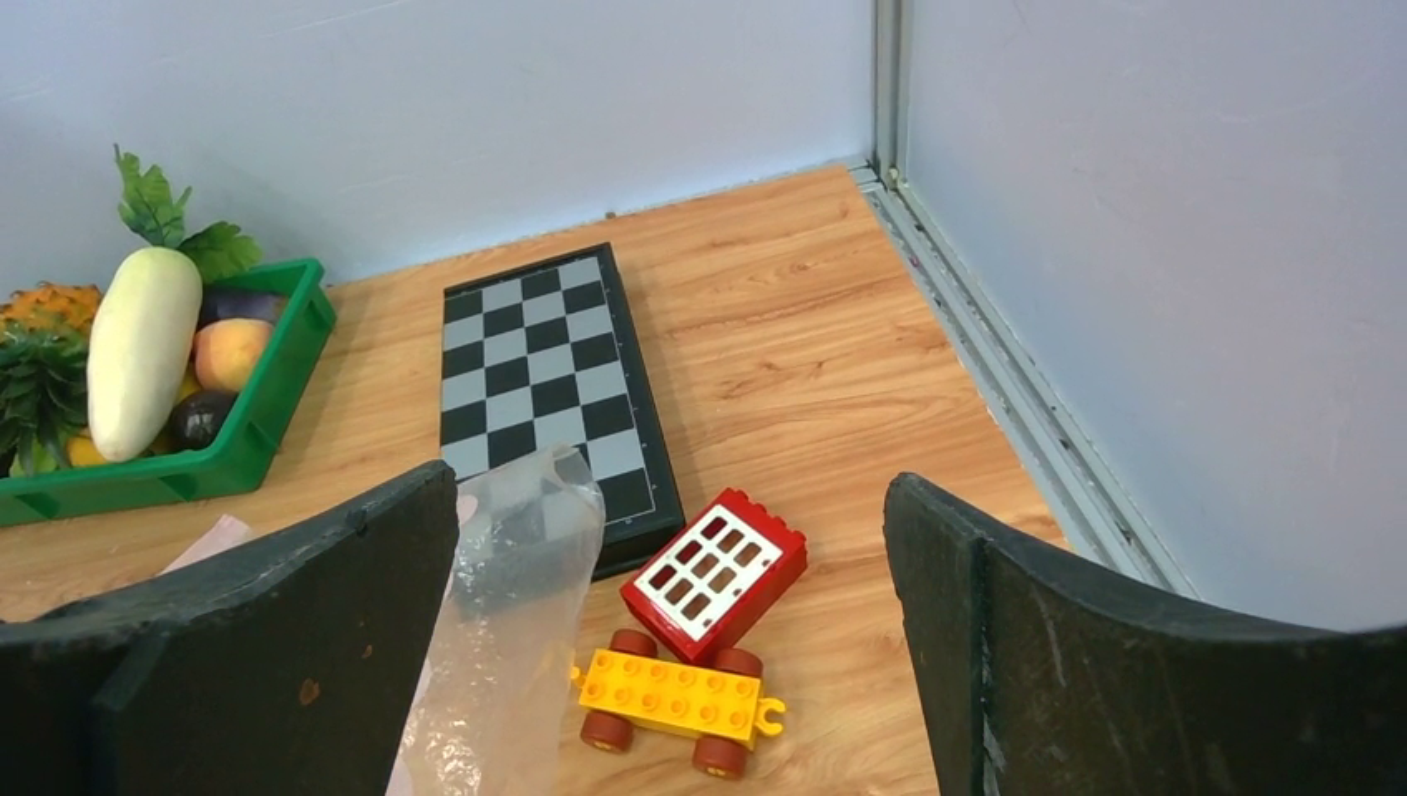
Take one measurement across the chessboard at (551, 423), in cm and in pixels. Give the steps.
Physical size ≈ 15.8 cm
Endpoints: (441, 453), (653, 397)
Apparent size = √((653 - 441)² + (453 - 397)²) = 219 px
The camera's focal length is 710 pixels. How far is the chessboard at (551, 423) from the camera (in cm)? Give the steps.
Depth = focal length · physical size / apparent size = 710 · 15.8 / 219 = 51.2 cm
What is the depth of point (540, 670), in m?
0.303
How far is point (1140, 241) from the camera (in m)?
0.412
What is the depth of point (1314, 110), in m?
0.288
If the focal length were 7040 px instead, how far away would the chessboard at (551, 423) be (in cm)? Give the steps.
Depth = focal length · physical size / apparent size = 7040 · 15.8 / 219 = 507.9 cm
